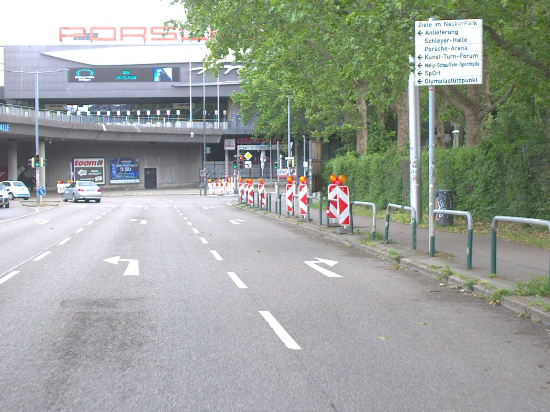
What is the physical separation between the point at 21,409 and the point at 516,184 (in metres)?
24.0

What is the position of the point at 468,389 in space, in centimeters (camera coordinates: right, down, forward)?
(142, 134, 869)

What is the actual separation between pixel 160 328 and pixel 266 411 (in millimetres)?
4254

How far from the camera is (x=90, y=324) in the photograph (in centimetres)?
1222

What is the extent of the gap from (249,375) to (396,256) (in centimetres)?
1426

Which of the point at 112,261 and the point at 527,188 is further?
the point at 527,188

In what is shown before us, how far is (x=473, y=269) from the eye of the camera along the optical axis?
62.6 ft

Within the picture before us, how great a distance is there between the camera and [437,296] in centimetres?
1598

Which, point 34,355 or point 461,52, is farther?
point 461,52

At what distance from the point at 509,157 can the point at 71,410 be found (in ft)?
79.3

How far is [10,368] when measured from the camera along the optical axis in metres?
9.34

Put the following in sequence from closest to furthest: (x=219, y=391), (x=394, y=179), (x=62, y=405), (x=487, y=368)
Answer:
(x=62, y=405) → (x=219, y=391) → (x=487, y=368) → (x=394, y=179)

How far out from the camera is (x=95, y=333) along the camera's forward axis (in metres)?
11.5

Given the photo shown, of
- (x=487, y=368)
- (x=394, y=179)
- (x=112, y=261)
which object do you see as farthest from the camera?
(x=394, y=179)

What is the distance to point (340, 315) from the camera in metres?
13.3

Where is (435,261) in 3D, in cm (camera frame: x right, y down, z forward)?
(291, 100, 2150)

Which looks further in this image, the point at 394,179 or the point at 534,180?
the point at 394,179

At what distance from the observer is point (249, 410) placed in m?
7.84

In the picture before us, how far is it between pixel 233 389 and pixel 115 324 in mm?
3959

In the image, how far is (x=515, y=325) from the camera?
501 inches

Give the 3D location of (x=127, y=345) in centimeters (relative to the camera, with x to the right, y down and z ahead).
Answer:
(-133, 125, 1059)

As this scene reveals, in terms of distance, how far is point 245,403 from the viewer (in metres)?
8.05

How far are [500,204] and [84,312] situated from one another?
19724mm
